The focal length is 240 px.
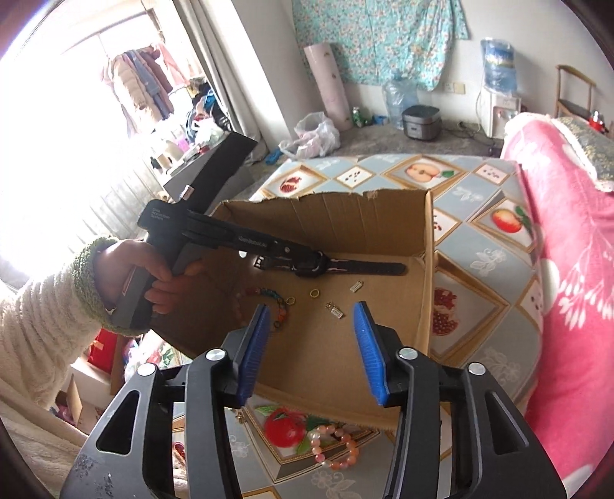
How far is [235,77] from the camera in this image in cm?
133.4

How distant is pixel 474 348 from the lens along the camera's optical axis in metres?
0.197

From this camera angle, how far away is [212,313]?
317 mm

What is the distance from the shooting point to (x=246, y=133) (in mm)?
1638

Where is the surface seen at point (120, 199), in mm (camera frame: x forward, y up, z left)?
(1719, 523, 1912)

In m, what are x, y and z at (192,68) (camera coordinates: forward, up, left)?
(1.530, 1.781, 1.166)

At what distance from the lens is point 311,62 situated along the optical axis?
4.500ft

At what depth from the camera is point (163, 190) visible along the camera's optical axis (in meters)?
2.082

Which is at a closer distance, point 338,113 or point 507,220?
point 507,220

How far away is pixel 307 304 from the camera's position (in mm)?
310

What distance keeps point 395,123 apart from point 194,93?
2.085 metres

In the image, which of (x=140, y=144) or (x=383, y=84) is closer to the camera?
(x=383, y=84)

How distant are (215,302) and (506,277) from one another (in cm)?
40.9

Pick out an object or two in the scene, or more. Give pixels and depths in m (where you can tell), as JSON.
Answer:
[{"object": "patterned cloth", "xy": [480, 265], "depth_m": 0.256}, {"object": "pink blanket", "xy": [568, 269]}, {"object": "cardboard box", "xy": [428, 246]}]

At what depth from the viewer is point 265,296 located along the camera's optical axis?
1.112 feet

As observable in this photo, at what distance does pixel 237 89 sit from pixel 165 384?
191.6 centimetres

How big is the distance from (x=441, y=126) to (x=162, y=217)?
69.28 inches

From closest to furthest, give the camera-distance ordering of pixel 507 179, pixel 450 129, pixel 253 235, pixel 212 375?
pixel 212 375 → pixel 253 235 → pixel 507 179 → pixel 450 129
